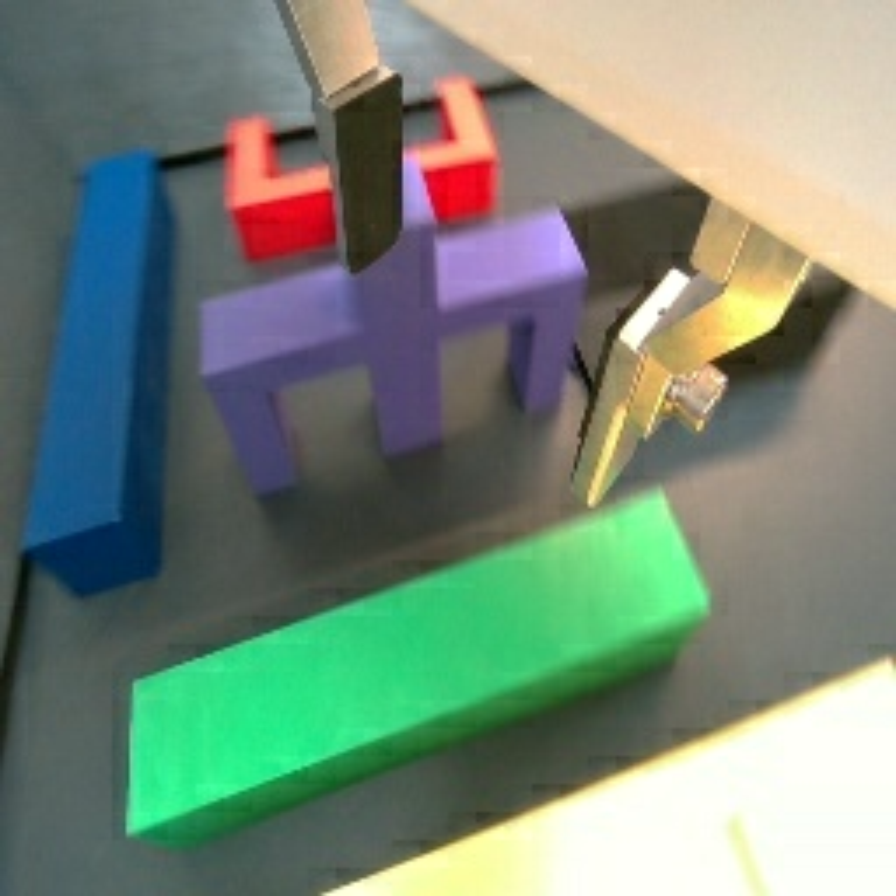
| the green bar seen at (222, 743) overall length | 0.197 meters |
